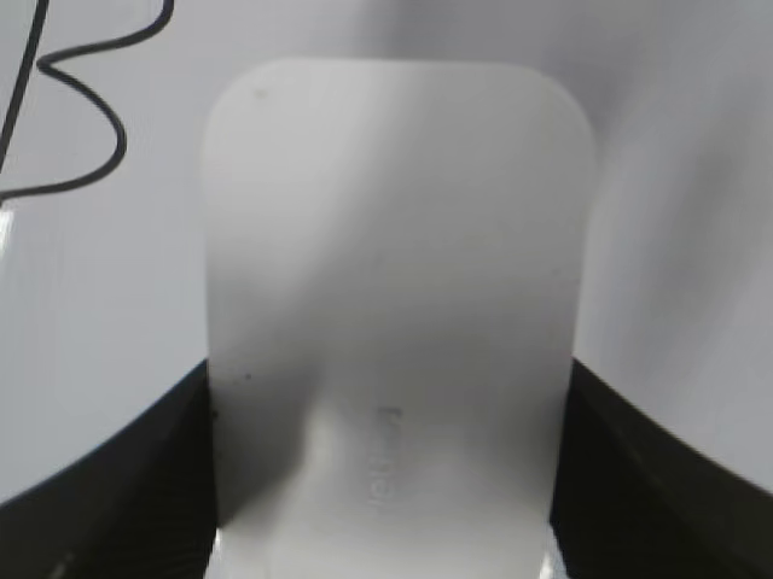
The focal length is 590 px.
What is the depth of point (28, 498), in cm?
7.1
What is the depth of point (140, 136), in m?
0.212
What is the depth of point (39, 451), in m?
0.241
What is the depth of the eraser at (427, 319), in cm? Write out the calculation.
True size ≈ 6.0 cm
Endpoints: (209, 319), (575, 319)
Size in the image = 575 - 209 = 366 px
Depth = focal length · true size / size in the image = 590 · 6.0 / 366 = 9.7 cm
